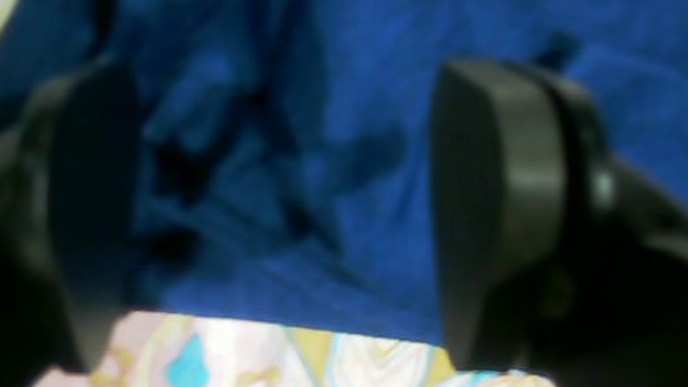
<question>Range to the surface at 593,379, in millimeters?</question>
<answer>92</answer>
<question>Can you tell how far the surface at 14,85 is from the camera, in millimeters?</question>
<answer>178</answer>
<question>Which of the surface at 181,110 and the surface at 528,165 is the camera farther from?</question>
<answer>surface at 181,110</answer>
